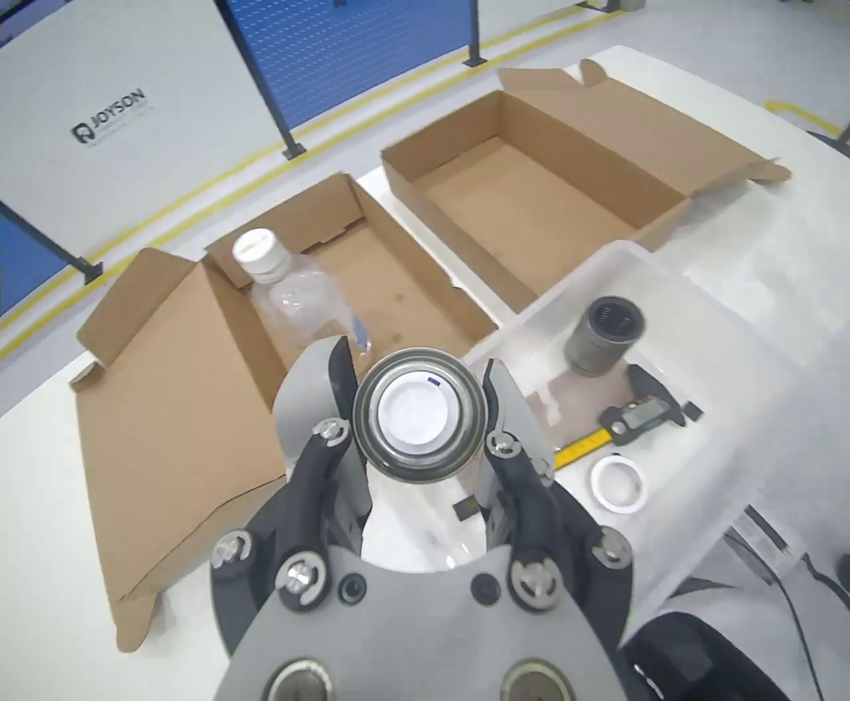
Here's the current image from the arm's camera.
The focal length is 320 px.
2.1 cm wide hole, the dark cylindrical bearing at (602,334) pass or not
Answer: no
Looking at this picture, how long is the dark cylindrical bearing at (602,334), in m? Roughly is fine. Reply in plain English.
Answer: The maximum extent of the dark cylindrical bearing at (602,334) is roughly 0.09 m.
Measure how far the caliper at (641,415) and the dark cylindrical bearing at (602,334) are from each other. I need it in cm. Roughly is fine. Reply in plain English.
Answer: The estimated distance from the dark cylindrical bearing at (602,334) to the caliper at (641,415) is 9 cm.
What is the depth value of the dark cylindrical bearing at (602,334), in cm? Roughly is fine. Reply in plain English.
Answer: Relative to the camera, the dark cylindrical bearing at (602,334) sits at a depth of 27 cm.
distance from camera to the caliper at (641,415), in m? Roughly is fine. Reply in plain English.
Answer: Along the camera's viewing axis, the caliper at (641,415) is 0.29 m out.
